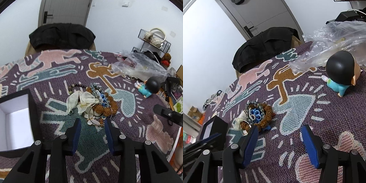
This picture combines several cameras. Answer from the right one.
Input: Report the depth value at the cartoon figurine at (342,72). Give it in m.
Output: 0.131 metres
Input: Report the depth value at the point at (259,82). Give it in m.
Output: 0.419 metres
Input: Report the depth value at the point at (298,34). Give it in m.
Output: 0.662 metres
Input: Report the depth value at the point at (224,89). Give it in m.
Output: 1.918 metres
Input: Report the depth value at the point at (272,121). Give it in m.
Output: 0.229 metres
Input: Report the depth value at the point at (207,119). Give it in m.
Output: 0.498 metres
